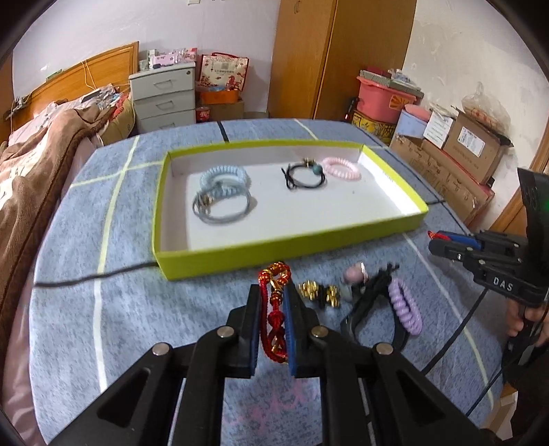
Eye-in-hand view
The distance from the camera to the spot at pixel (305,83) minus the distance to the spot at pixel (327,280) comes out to 84.0 cm.
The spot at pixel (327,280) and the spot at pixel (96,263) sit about 20.6 cm from each other.
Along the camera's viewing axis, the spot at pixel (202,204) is 19.4 cm out.
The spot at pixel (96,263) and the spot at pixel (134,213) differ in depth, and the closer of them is the spot at pixel (96,263).
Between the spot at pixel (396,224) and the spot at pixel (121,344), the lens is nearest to the spot at pixel (121,344).
